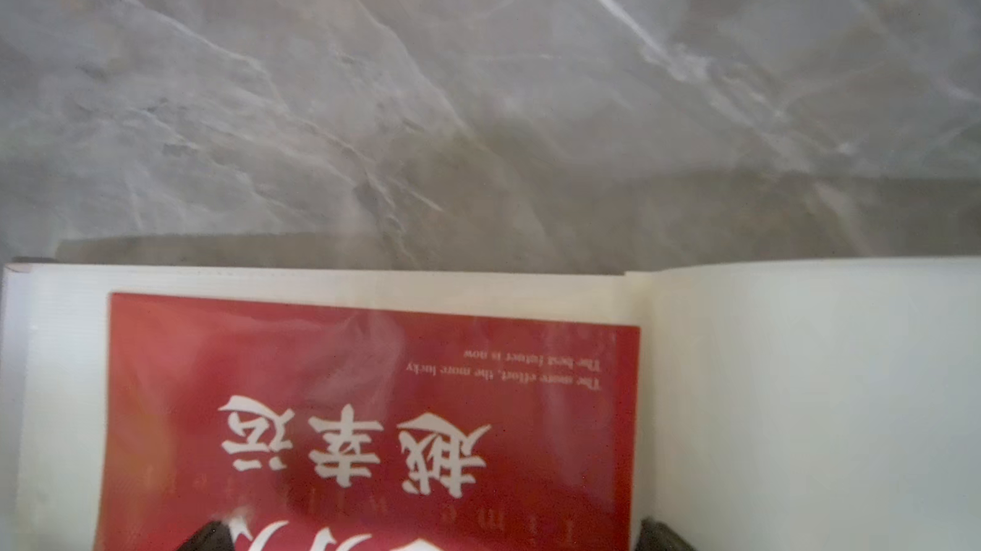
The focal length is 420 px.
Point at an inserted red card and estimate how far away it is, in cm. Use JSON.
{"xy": [407, 453], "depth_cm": 10.7}
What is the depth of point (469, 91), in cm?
12.3
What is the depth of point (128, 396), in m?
0.120
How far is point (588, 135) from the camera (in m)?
0.119
